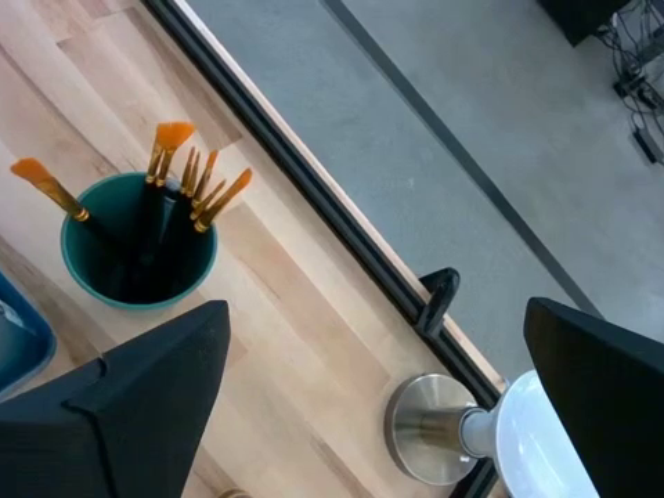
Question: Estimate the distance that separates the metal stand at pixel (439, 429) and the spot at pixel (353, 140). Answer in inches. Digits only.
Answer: 51.7

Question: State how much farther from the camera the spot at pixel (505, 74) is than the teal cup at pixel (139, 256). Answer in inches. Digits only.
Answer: 67.1

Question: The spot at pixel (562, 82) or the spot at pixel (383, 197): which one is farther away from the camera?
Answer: spot at pixel (562, 82)

